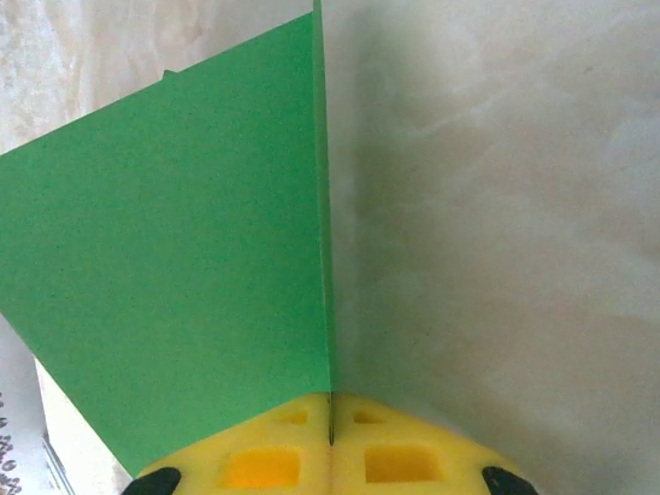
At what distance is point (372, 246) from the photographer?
106 millimetres

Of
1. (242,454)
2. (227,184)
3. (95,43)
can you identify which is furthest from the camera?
(95,43)

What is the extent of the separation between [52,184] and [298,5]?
2.64 inches

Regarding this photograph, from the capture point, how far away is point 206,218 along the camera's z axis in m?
0.093

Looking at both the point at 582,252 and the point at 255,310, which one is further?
the point at 255,310

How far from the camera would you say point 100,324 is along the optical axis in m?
0.094

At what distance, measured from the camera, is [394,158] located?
97 mm

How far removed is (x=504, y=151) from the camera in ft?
0.259

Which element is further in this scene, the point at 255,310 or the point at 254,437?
the point at 255,310

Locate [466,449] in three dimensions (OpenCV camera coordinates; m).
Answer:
(0.020, 0.029, 0.069)

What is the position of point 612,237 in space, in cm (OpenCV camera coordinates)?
(4.1, -0.1, 6.9)

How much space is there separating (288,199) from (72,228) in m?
0.041

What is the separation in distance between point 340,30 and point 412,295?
0.059 metres

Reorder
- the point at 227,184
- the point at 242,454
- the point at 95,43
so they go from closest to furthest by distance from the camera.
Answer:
the point at 242,454, the point at 227,184, the point at 95,43

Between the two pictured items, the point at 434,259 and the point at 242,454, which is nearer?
the point at 242,454

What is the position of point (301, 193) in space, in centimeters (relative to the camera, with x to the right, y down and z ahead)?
(-0.6, -1.1, 9.5)

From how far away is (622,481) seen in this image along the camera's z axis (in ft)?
0.244

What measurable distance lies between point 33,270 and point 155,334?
26mm

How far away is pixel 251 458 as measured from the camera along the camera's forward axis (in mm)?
71

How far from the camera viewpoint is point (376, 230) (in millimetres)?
104

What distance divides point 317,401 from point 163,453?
45mm

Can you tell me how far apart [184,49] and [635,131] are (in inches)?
5.34

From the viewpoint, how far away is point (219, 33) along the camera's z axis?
5.37 inches
